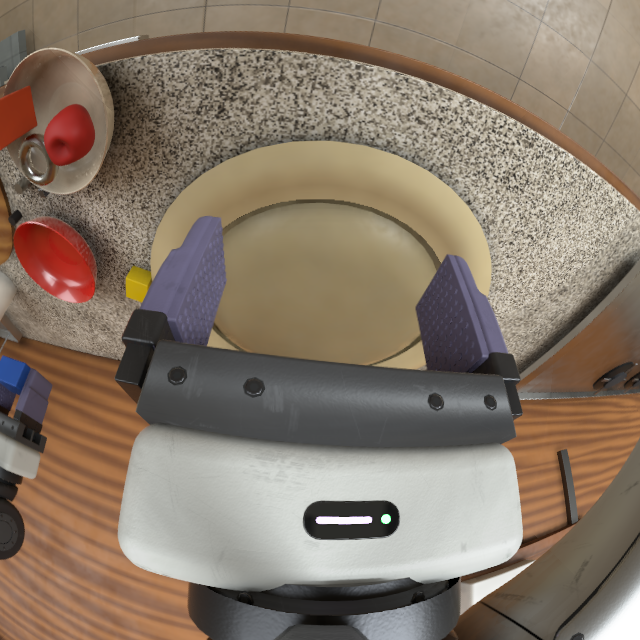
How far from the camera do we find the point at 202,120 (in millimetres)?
242

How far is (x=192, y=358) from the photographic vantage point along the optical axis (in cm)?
6.4

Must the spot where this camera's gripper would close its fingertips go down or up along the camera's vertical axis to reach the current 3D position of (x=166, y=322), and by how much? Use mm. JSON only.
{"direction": "down", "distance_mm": 24}

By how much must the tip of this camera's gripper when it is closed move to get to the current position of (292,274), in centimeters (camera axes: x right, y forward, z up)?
(-4.0, 24.5, 3.4)

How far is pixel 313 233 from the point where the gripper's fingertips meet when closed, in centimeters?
21.7

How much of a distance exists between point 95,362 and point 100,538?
0.458m

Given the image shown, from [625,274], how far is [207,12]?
4.660 feet

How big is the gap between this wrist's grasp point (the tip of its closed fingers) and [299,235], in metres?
0.220

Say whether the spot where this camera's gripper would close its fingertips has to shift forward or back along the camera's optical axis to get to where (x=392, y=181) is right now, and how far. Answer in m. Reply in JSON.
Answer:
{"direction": "forward", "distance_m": 0.149}

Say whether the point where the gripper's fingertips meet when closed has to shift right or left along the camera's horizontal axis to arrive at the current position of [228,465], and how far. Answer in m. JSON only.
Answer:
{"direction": "left", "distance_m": 0.023}

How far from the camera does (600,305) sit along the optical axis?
0.393 metres

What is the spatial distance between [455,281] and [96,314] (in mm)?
663

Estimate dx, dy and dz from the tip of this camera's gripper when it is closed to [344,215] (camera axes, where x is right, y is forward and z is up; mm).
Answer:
(23, 194, 94)

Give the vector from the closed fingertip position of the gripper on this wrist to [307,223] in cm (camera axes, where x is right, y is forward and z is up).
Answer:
(-1.9, 19.7, 8.6)

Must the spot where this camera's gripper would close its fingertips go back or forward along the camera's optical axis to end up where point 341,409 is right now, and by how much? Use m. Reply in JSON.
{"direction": "back", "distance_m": 0.066}

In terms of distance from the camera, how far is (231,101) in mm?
228

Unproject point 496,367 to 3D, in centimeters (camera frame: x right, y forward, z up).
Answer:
(5.7, 8.4, -1.5)

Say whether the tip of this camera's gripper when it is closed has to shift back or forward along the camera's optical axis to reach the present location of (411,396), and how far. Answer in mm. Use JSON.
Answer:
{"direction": "back", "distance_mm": 62}

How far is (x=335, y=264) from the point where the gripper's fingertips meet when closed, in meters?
0.234

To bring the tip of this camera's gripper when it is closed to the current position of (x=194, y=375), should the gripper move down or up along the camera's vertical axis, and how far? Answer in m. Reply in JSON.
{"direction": "down", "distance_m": 0.036}
